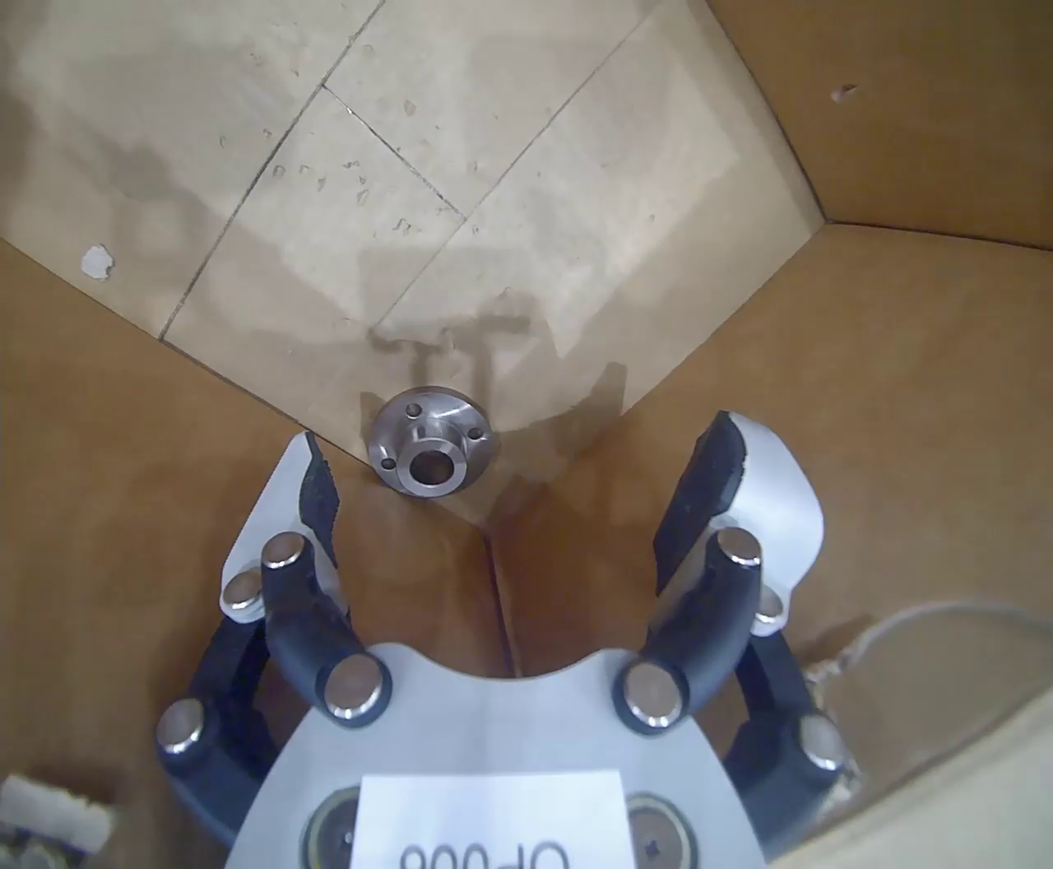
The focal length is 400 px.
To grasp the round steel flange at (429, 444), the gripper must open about 63 millimetres.
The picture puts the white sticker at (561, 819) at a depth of 46 millimetres.
